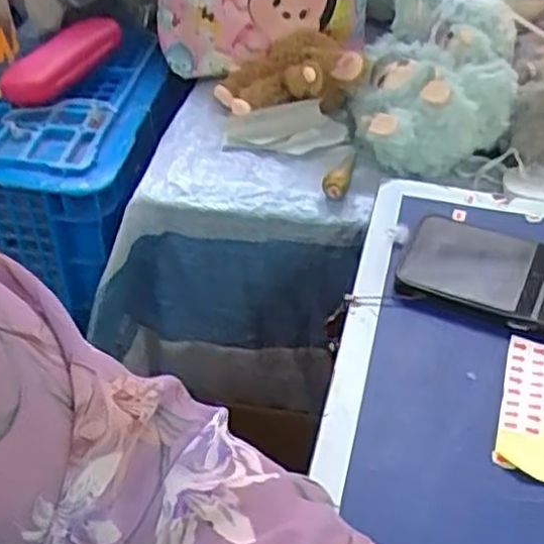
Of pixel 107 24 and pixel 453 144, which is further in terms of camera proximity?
pixel 107 24

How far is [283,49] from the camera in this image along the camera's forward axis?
2.232 feet

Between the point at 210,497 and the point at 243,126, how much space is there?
407mm

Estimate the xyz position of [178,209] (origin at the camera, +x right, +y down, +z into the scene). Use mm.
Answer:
(-73, -49, 597)

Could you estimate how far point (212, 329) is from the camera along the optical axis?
26.97 inches

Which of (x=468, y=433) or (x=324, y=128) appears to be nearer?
(x=468, y=433)

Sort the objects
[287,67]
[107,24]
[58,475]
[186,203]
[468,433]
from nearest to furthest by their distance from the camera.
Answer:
[58,475], [468,433], [186,203], [287,67], [107,24]

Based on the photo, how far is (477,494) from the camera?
1.268ft

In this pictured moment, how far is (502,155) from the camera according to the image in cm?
63.5

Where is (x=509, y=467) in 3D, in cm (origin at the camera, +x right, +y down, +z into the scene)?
(12.7, 10.5, 39.6)

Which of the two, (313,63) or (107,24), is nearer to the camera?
(313,63)

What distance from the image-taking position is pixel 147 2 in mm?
769

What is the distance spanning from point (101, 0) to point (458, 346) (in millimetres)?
516

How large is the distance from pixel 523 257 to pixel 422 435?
0.17m

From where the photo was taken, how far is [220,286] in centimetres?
65.1

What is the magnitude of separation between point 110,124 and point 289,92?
0.16 m

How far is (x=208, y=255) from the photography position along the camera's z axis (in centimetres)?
63.3

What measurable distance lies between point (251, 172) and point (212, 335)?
15.7cm

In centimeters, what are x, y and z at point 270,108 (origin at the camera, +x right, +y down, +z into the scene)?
(-0.1, -14.0, 64.9)

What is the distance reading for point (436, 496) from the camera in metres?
0.39

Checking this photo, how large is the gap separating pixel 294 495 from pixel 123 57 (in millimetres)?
535

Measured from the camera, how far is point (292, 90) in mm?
651

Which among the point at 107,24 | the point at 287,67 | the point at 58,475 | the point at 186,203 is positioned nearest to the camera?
the point at 58,475
